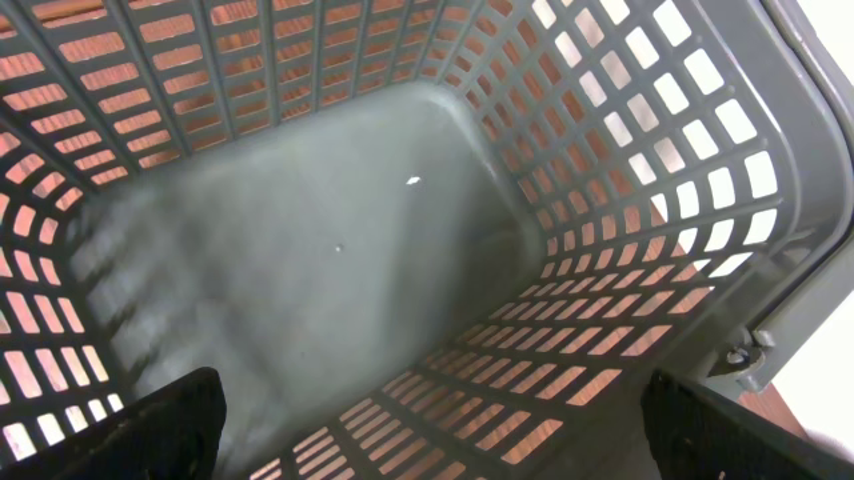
Give the distance from the end effector fingertips to the grey basket seen at [627, 200]. Answer in centimeters. About 27.9 cm
